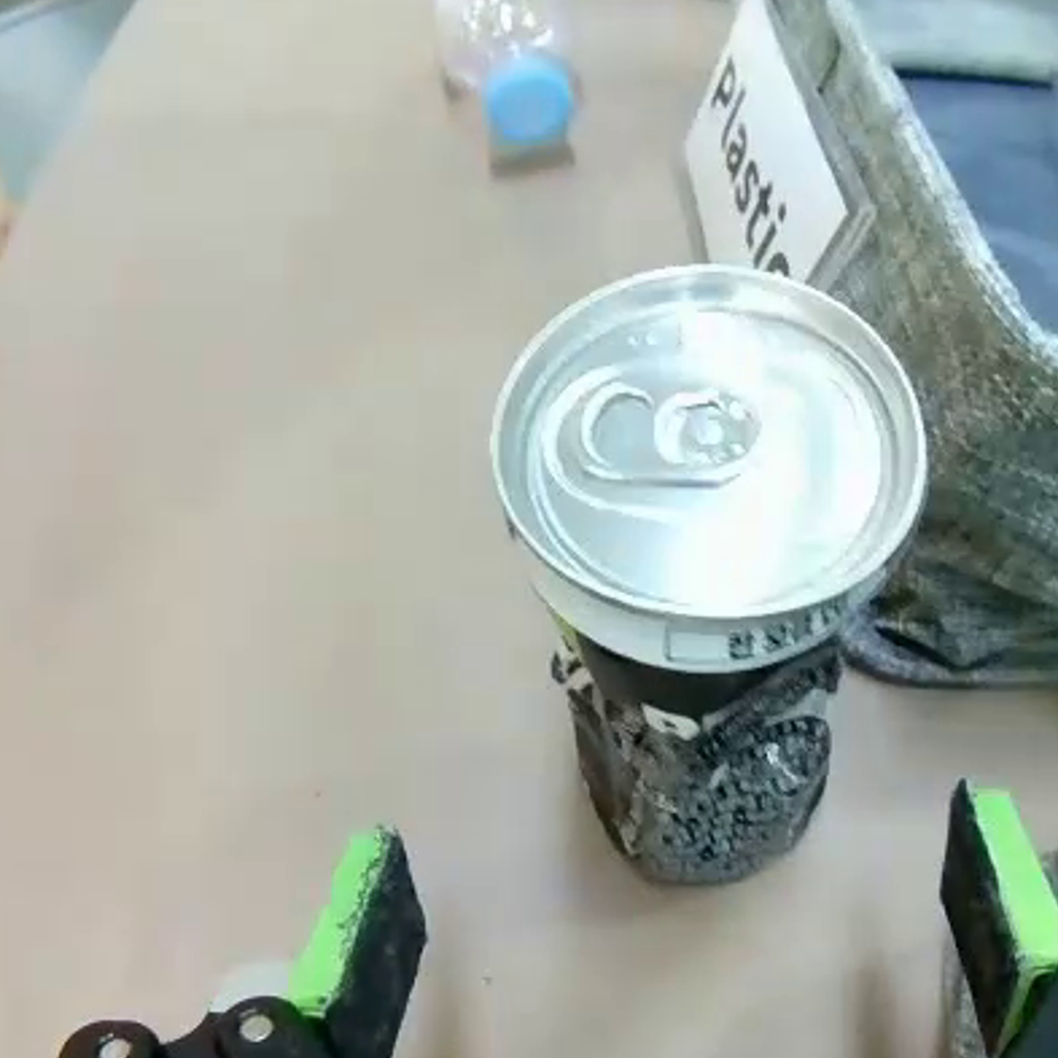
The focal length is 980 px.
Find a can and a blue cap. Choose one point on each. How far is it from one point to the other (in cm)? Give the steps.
Can: at (709, 445), depth ≈ 11.6 cm
Blue cap: at (531, 95), depth ≈ 31.5 cm
Gap across the image ≈ 15.3 cm
Depth gap = 31.5 − 11.6 = 19.9 cm
Distance = √(gap across the image² + depth gap²) = √(15.3² + 19.9²) = 25.1 cm
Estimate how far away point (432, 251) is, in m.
0.33
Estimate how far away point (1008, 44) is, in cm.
31.7
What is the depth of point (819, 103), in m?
0.21
